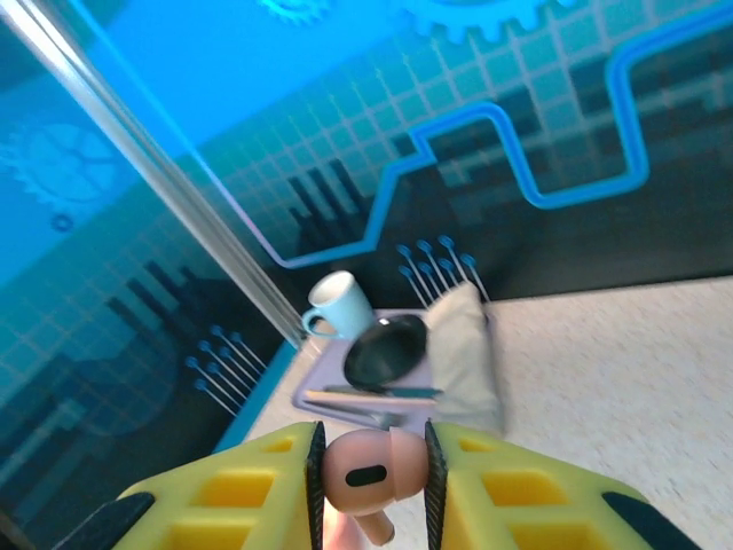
Question: Tell me how far into the scene the pink earbud at (369, 472) sits, measured from the camera. Tell me briefly.
Answer: Approximately 8.2cm.

Question: Looking at this photo, what's the depth of point (526, 215)? Tell me briefly.
Answer: The depth is 56.9cm.

Question: need distance point (566, 86) to the pink earbud at (369, 472)
Tell me briefly.
Answer: I'd say 48.1cm.

Question: camera to point (470, 172) distance pls
Tell me briefly.
Answer: Approximately 56.2cm.

Question: does point (288, 331) sit further than 47cm away from the lens
Reply YES or NO.
Answer: YES.

Question: Range to point (242, 131)? Tell me briefly.
Answer: I'd estimate 66.4cm.

Question: how far away is point (566, 86) from the camera in this shot
Tell me briefly.
Answer: It's roughly 45.3cm from the lens.

